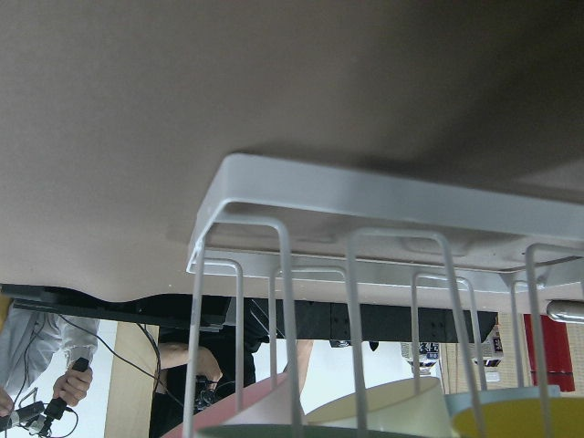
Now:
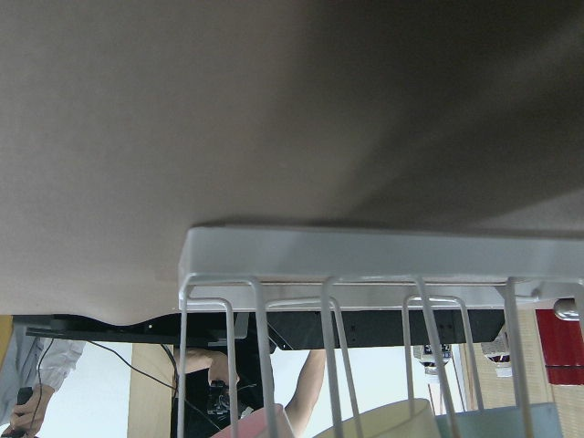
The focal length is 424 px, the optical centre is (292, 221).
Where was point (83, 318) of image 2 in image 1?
[75, 293]
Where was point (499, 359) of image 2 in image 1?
[485, 363]
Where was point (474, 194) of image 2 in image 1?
[526, 129]
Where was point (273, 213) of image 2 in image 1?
[317, 142]
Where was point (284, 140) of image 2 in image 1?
[366, 23]
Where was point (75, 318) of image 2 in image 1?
[67, 291]
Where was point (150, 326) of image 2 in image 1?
[140, 309]
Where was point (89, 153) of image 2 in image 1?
[159, 27]
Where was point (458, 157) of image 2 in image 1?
[530, 68]
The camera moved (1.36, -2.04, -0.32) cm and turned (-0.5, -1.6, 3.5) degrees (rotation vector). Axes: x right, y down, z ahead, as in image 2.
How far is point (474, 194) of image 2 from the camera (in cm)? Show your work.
In image 1: (526, 129)
Lens distortion: small
Corrected for the turn = (526, 129) rotated by (0.5, 1.6, -3.5) degrees = (536, 109)
Parallax in y = 109 − 194 = -85 px
Pixels from centre = 109 − 221 = -112 px
Depth = (focal length × move down − pixels from centre × move ahead) / parallax = (424 × (-2.04) − (-112) × (-0.32)) / (-85) = (-864.96 − 35.84) / (-85) = -900.8 / (-85) = 10.6 cm
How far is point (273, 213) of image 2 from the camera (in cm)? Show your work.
In image 1: (317, 142)
Lens distortion: small
Corrected for the turn = (317, 142) rotated by (0.5, 1.6, -3.5) degrees = (324, 136)
Parallax in y = 136 − 213 = -77 px
Pixels from centre = 136 − 221 = -85 px
Depth = (focal length × move down − pixels from centre × move ahead) / parallax = (424 × (-2.04) − (-85) × (-0.32)) / (-77) = (-864.96 − 27.2) / (-77) = -892.16 / (-77) = 11.6 cm
